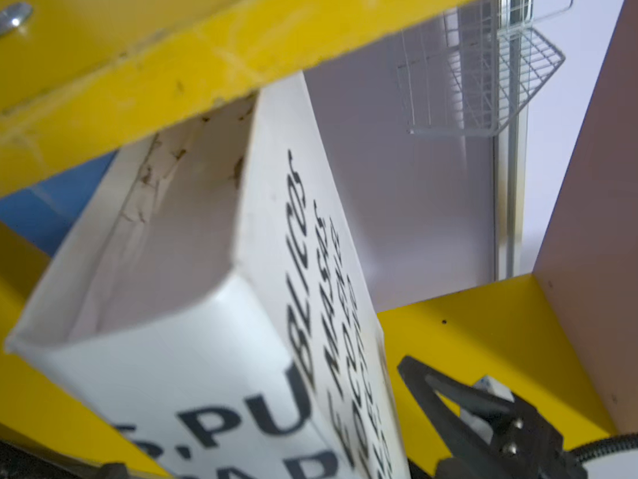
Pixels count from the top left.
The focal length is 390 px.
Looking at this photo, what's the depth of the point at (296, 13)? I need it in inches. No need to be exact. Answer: 2
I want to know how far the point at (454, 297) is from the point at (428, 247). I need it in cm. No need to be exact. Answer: 9
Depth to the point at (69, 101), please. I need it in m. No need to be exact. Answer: 0.06
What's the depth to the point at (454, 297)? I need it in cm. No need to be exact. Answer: 55
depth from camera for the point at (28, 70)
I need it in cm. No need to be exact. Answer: 6
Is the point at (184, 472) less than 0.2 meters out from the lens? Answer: Yes.
